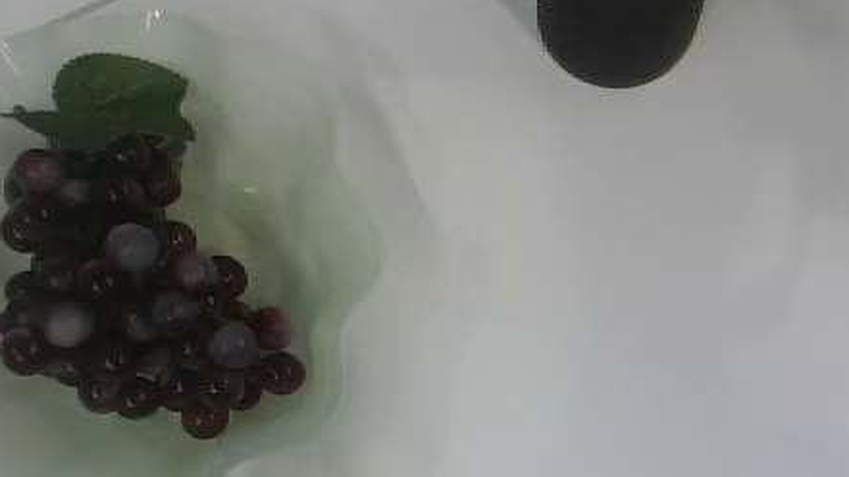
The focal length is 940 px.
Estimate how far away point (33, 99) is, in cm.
41.7
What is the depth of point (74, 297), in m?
0.369
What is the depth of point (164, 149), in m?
0.418
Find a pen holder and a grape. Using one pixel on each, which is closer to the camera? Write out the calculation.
Pen holder: at (617, 20), depth ≈ 41.0 cm
Grape: at (231, 347), depth ≈ 36.9 cm
Depths: 36.9 < 41.0
Closer to the camera: grape
